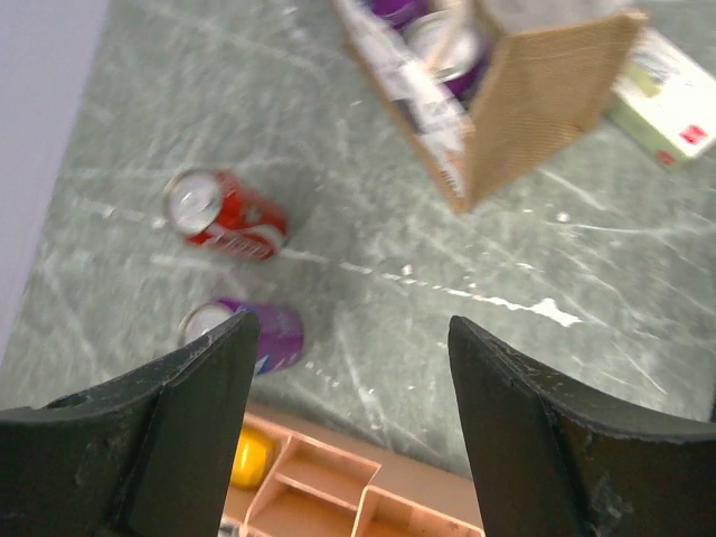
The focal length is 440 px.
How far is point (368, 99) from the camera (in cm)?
43.7
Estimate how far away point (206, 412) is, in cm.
10.5
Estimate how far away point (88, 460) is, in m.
0.062
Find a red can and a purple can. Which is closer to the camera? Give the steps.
Red can: at (217, 213), depth: about 33.4 cm
Purple can: at (282, 327), depth: about 37.3 cm
Comparison: 33.4 < 37.3
Closer to the camera: red can
